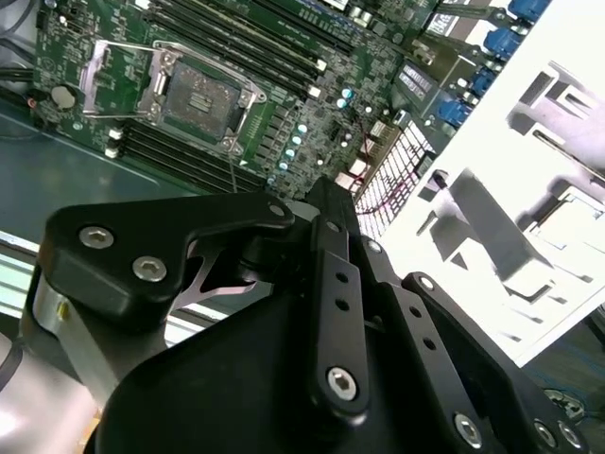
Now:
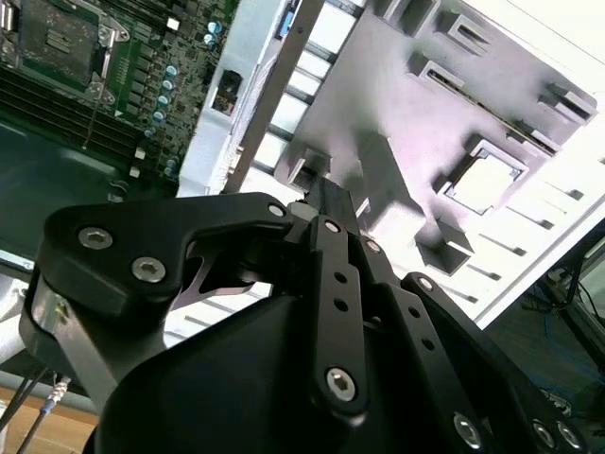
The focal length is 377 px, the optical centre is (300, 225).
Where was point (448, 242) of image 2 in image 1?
hidden
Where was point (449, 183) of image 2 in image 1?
[535, 223]
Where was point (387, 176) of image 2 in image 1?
[505, 228]
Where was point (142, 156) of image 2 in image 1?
hidden
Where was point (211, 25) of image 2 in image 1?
[345, 91]
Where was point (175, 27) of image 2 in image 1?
[316, 95]
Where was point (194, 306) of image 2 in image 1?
hidden
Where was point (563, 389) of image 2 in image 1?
[577, 389]
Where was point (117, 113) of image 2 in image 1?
[242, 162]
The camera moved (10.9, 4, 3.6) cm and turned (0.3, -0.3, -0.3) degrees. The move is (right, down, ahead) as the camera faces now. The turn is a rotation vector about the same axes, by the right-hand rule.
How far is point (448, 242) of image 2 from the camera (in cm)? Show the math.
In image 1: hidden, so can't triangulate
Depth by eye ~ 35.6 cm
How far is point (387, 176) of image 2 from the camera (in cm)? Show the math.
In image 1: (505, 228)
Lens distortion: small
Without the rotation = (505, 228) rotated by (-0.3, 0.3, 0.3) degrees = (508, 231)
Shift in x = 508 - 387 = 121 px
Pixels from centre = 508 - 300 = 208 px
Depth = (focal length * move right - pixels from centre * move ahead) / shift = (377 * 10.9 - 208 * 3.6) / 121 = (4109.3 - 748.8) / 121 = 3360.5 / 121 = 27.8 cm
